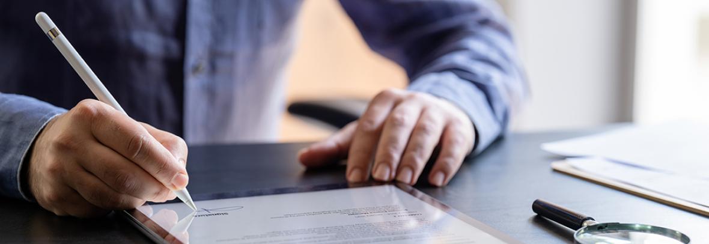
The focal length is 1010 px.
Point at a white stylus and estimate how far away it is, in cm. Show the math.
Pixel: (89, 77)
Edge pixels: (38, 14), (195, 209)
Span in the image = √((195 - 38)² + (209 - 14)²) = 250 px
Real span ≈ 16.6 cm
Depth = focal length · real span / span in the image = 1010 · 16.6 / 250 = 67.1 cm
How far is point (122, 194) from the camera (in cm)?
65.5
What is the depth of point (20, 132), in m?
0.713
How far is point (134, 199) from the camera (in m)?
0.661
